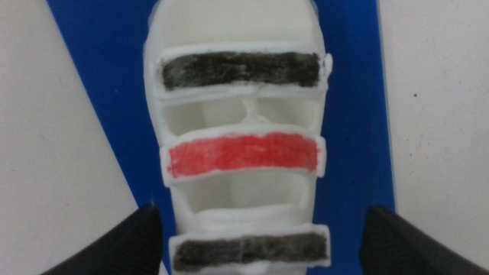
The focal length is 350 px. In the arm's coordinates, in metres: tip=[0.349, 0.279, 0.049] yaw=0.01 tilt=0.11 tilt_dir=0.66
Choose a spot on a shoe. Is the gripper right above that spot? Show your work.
Shoe: at (241, 153)
Going straight down, the gripper lands at: (253, 187)
Offset right in the picture ~ -0.010 m
Offset up in the picture ~ 0.035 m
Picture right, in the arm's axes = (cos(yaw), sin(yaw)) = (cos(0.01), sin(0.01)) = (1.000, 0.010)
Picture up, in the arm's axes = (-sin(yaw), cos(yaw)) = (-0.010, 1.000)
Move = offset right * picture right + offset up * picture up = -0.010 * (1.000, 0.010) + 0.035 * (-0.010, 1.000) = (-0.010, 0.035) m
New position = tip + move = (0.349, 0.279) + (-0.010, 0.035) = (0.339, 0.314) m
Distance to move = sqrt((-0.010)**2 + 0.035**2) = 0.036 m
Lined up (within 0.02 m)? 0.036 >= 0.02, so no
